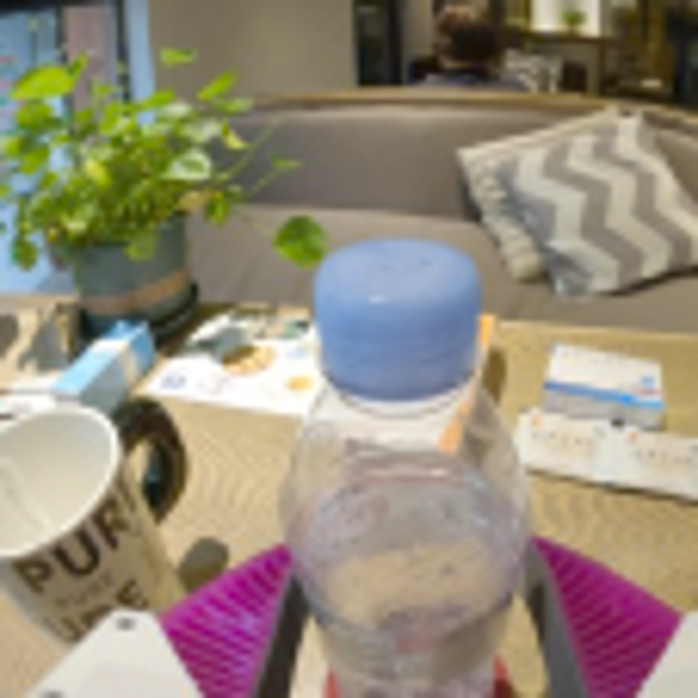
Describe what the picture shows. A clear bottle with a blue cap is between the magenta fingers of a gripper, above a wooden table with a mug, a potted plant and small boxes, with a grey sofa behind it.
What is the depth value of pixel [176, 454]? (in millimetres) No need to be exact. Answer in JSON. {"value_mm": 267}
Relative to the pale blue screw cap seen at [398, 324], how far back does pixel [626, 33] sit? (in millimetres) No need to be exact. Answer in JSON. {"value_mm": 4294}
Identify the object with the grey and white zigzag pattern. It is a cushion resting on the sofa.
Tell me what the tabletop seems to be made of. The tabletop seems to be made of wood.
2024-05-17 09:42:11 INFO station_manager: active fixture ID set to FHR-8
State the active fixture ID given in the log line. The active fixture ID is FHR-8.
